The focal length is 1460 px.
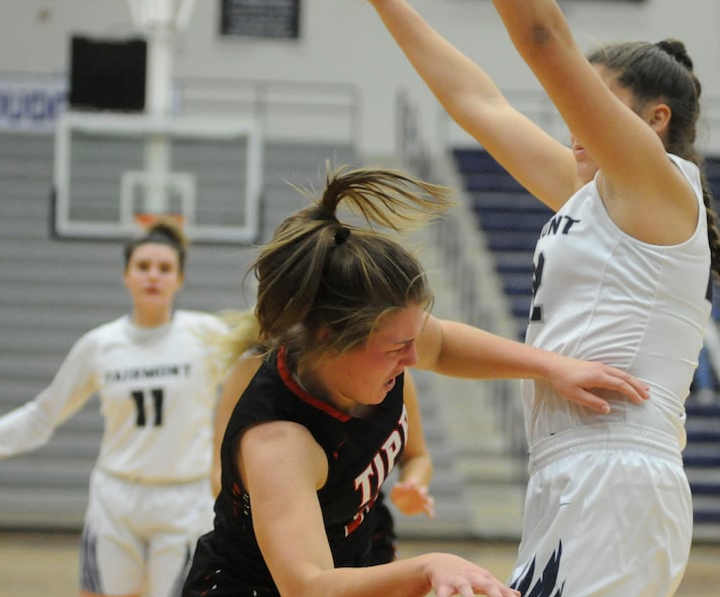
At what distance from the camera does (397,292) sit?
2.55m

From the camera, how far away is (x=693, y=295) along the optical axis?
2.81 metres

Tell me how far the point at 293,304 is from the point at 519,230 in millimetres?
14522

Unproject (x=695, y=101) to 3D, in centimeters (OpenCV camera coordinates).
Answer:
(69, -40, 297)

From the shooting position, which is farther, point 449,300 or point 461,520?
point 449,300

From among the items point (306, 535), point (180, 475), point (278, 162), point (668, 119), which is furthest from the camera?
point (278, 162)

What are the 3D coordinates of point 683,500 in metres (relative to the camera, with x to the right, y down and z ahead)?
(0.63, 0.39, 2.82)

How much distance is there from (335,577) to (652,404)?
81 centimetres

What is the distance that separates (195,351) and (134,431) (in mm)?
363

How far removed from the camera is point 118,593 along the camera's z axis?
4.92 metres

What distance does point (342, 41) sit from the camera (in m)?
18.5

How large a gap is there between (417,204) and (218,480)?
57.6 inches

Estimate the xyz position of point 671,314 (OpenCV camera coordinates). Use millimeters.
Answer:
(601, 32, 2804)

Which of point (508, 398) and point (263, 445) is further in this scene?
point (508, 398)

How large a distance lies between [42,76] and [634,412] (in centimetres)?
1581

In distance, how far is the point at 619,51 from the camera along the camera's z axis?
2.92 m

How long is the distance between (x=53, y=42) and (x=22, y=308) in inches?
182

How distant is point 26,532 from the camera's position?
1272cm

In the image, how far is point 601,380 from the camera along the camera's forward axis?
2715 mm

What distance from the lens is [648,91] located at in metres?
2.88

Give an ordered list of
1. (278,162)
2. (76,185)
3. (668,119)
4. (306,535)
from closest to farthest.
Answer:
(306,535) < (668,119) < (76,185) < (278,162)

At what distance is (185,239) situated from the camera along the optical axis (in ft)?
17.8

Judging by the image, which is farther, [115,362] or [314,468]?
[115,362]
